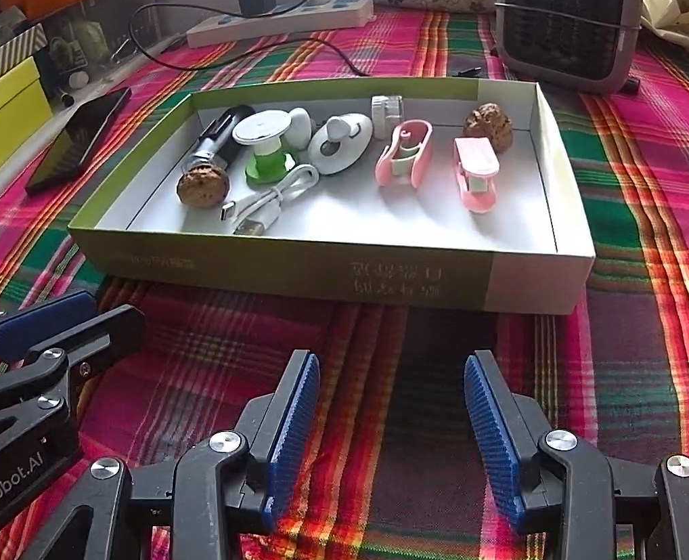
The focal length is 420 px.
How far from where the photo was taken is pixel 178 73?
0.413 m

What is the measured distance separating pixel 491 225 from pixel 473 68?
7.95 inches

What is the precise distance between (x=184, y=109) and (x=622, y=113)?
1.068 feet

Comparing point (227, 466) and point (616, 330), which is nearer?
point (227, 466)

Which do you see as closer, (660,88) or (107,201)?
(107,201)

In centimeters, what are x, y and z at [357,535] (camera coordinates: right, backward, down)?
(0.2, -11.3, 8.0)

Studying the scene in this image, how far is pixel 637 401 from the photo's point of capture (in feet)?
0.399

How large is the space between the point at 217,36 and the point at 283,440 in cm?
54.7

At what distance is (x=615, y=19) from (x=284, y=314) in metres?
0.295

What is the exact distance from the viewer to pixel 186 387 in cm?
15.7

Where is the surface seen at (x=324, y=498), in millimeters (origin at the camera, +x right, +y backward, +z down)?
(-8, -123, 71)

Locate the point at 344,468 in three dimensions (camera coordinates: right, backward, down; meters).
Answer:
(-0.001, -0.129, 0.063)

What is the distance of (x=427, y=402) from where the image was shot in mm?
140

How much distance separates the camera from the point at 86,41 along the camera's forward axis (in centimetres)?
45.7

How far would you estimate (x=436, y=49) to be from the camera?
35.4 cm

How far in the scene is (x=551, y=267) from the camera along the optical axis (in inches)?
5.16

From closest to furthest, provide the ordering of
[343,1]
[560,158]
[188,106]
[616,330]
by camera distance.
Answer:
1. [616,330]
2. [560,158]
3. [188,106]
4. [343,1]

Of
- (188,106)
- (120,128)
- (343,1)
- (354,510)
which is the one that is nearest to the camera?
(354,510)

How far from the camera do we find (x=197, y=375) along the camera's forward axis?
161 millimetres

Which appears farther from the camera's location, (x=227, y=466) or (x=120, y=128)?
(x=120, y=128)

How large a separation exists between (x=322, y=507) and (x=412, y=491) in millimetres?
29

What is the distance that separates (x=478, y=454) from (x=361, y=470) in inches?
1.53

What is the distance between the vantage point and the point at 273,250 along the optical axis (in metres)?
0.154
